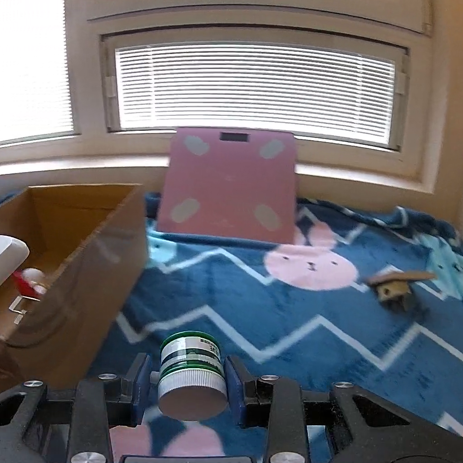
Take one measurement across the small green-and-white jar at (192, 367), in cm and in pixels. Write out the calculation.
Physical span ≈ 3.7 cm
Opposite edges: (192, 331), (192, 421)
Span in pixels = 421 − 331 = 90 px
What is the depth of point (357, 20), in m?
0.485
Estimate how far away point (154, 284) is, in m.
0.494
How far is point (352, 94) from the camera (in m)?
0.603
